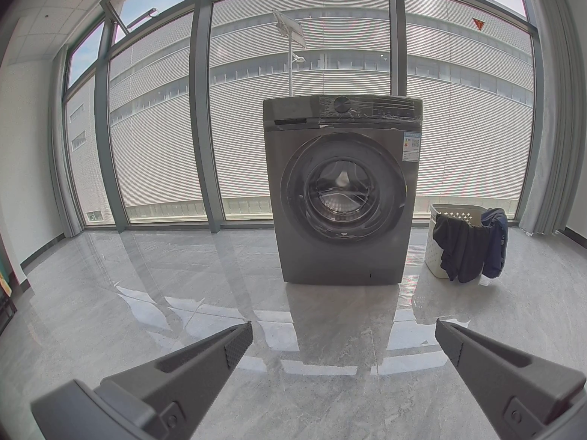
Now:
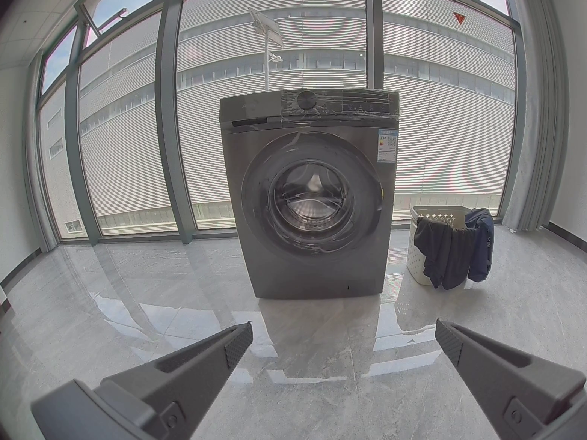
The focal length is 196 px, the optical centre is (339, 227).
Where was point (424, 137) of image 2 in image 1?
[444, 138]
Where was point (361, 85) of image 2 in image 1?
[384, 87]
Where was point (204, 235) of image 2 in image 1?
[231, 226]
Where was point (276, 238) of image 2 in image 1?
[308, 226]
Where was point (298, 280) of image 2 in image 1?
[324, 267]
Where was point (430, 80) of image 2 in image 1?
[450, 81]
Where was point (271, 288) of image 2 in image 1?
[300, 273]
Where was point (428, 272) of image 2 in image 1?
[445, 265]
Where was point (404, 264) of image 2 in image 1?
[422, 260]
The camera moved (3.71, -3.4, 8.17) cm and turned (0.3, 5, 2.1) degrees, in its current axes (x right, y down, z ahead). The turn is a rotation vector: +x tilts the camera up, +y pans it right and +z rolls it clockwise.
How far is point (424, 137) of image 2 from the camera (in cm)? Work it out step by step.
In image 1: (444, 138)
Lens distortion: too large to triangulate
Estimated depth ≈ 136.7 cm
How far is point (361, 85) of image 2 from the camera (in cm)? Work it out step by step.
In image 1: (384, 87)
Lens distortion: too large to triangulate
Estimated depth ≈ 114.2 cm
